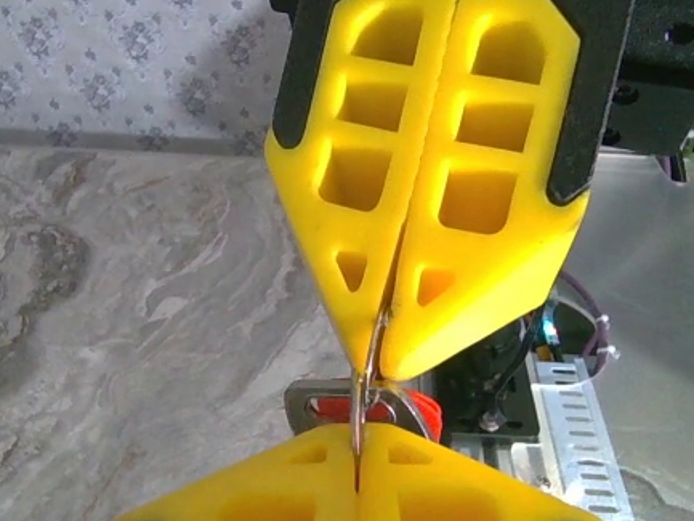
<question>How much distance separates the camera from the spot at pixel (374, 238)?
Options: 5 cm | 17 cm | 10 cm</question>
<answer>10 cm</answer>
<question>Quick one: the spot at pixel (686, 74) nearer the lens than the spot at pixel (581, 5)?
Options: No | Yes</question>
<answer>No</answer>
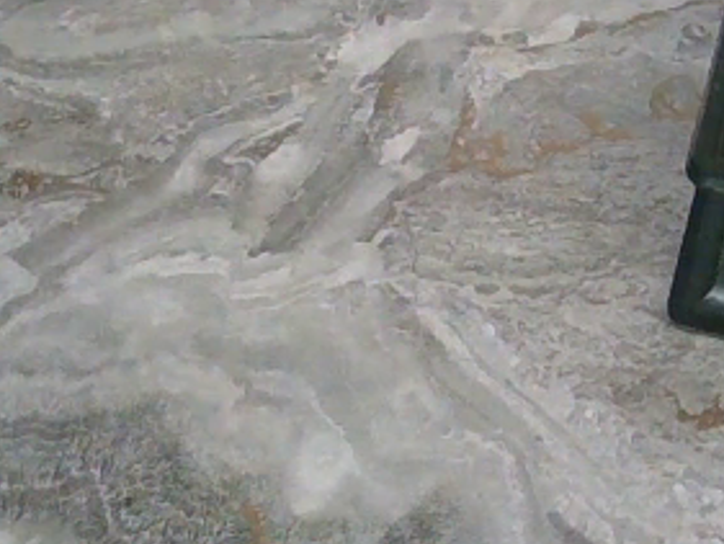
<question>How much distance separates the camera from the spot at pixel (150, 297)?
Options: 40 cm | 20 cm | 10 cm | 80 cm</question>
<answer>20 cm</answer>
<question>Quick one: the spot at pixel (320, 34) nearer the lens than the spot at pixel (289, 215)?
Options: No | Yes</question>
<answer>No</answer>
